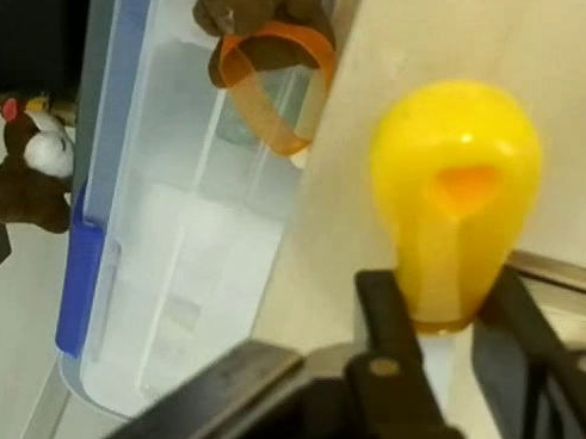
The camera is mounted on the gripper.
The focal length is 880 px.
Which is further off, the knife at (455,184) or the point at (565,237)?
Between the knife at (455,184) and the point at (565,237), the more distant from the lens is the point at (565,237).

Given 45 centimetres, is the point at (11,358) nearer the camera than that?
No.

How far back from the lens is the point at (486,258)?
From the lens, the point at (486,258) is about 16 centimetres away.

